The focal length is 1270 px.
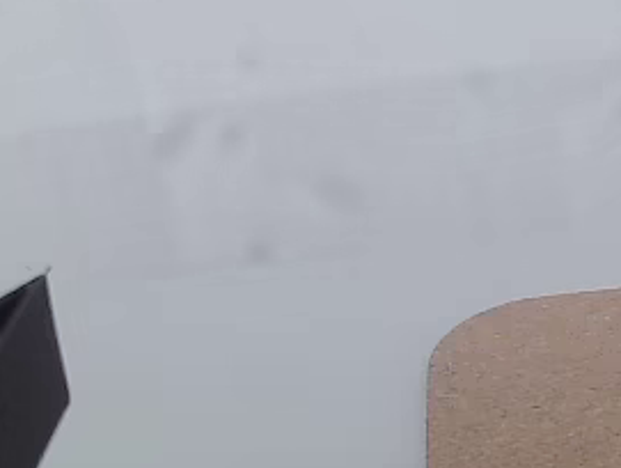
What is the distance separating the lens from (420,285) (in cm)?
48.3

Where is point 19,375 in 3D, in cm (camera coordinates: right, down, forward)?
(-2.9, 1.4, 11.8)

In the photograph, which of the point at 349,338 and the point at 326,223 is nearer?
the point at 349,338

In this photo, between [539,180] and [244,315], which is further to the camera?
[539,180]

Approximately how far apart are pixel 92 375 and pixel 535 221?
1.407 ft

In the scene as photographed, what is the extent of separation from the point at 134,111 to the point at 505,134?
24.2 cm

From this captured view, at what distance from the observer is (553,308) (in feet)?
1.484

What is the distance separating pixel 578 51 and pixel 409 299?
335 millimetres

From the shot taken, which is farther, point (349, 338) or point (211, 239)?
point (211, 239)

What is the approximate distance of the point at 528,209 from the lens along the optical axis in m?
0.828

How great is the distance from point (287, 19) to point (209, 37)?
52 mm

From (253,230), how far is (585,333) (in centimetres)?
44.6

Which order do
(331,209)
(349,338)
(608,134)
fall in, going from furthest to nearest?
(331,209) > (608,134) > (349,338)

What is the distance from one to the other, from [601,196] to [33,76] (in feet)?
1.263

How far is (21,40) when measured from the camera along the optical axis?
0.793m

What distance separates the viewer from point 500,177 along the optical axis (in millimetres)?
815

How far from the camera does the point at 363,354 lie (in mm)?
455

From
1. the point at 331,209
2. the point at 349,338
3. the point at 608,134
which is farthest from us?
the point at 331,209

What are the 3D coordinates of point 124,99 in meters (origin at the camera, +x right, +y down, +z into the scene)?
(-0.123, -0.086, 0.812)

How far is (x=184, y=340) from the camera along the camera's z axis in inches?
19.05

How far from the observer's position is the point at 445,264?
491 millimetres

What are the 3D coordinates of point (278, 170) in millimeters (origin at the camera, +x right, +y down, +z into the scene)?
(-21, -41, 830)

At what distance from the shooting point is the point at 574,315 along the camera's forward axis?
1.465ft
